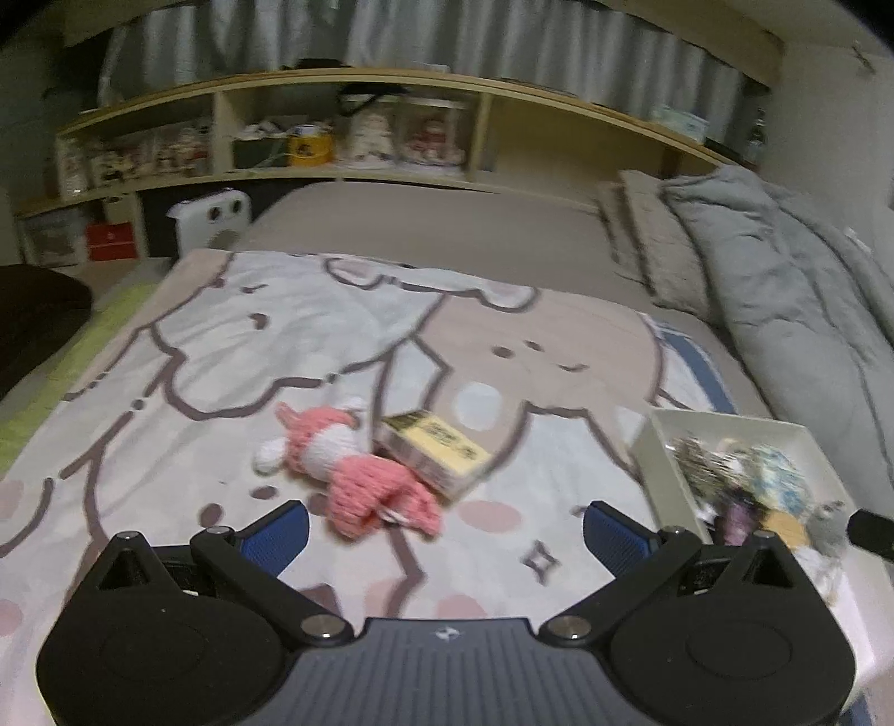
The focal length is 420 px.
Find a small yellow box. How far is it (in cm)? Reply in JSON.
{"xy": [434, 452], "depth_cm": 28.8}
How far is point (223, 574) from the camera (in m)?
0.073
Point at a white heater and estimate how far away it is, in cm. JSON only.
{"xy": [210, 222], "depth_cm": 82.1}
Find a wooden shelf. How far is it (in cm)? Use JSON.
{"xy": [363, 173], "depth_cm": 92.8}
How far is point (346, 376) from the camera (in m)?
0.384
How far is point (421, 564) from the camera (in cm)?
25.9
